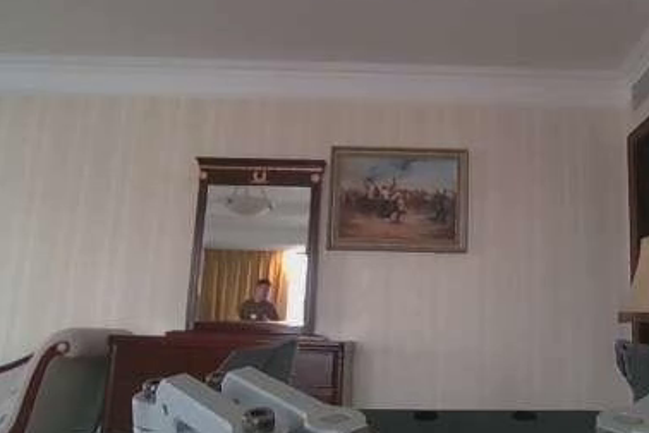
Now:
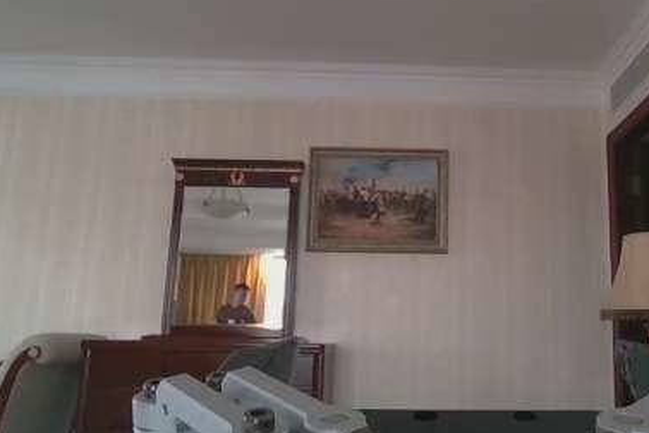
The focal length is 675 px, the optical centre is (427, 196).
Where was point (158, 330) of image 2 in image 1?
[182, 326]
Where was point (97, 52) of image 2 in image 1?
[123, 52]
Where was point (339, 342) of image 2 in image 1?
[359, 340]
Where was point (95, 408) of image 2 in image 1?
[121, 401]
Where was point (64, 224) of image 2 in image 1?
[91, 221]
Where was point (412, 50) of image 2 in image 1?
[433, 50]
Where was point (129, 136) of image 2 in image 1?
[155, 135]
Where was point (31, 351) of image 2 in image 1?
[60, 345]
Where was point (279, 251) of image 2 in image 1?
[300, 249]
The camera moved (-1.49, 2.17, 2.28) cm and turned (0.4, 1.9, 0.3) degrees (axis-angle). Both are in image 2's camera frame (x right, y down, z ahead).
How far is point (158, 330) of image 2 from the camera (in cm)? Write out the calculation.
In image 1: (182, 326)
Lens distortion: small
Corrected for the turn = (182, 326) rotated by (-0.4, -1.9, -0.3) degrees = (157, 334)
Shift in y = 334 − 330 = 4 px, too small to triangulate
Depth ≈ 366.1 cm
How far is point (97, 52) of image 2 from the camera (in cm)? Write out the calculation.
In image 1: (123, 52)
Lens distortion: small
Corrected for the turn = (123, 52) rotated by (-0.4, -1.9, -0.3) degrees = (95, 56)
Shift in y = 56 − 52 = 4 px, too small to triangulate
Depth ≈ 380.8 cm
